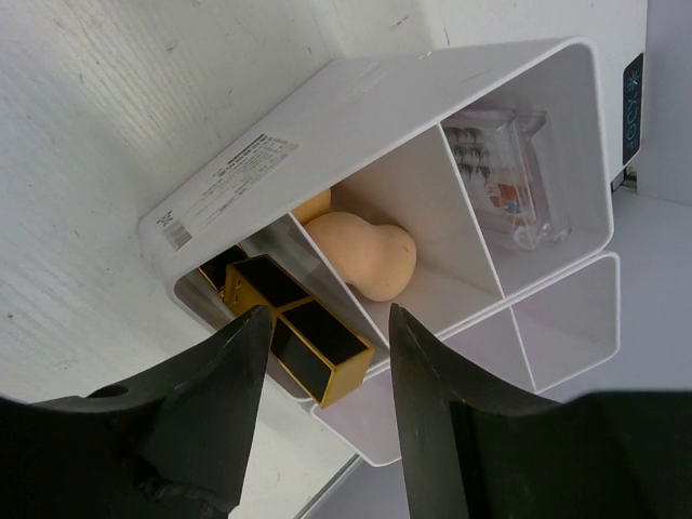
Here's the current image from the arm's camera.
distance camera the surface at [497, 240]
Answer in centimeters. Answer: 19.8 cm
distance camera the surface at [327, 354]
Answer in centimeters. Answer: 14.2 cm
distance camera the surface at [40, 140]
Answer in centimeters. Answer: 16.6 cm
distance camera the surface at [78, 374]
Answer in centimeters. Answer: 20.8 cm
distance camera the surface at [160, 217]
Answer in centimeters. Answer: 18.6 cm
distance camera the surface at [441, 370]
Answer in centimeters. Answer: 8.8 cm
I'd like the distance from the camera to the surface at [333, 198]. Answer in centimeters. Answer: 22.3 cm
